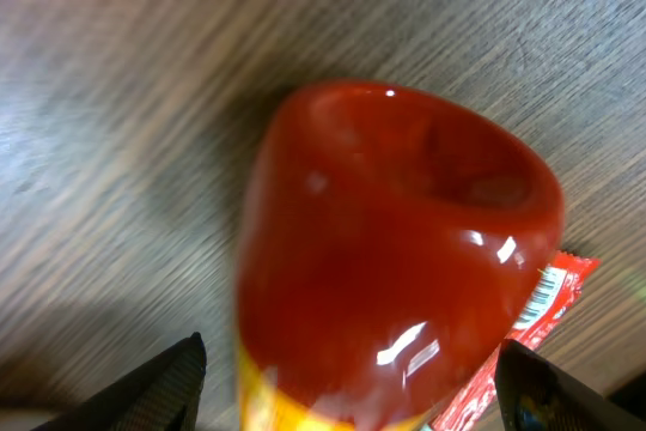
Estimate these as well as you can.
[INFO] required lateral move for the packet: Right.
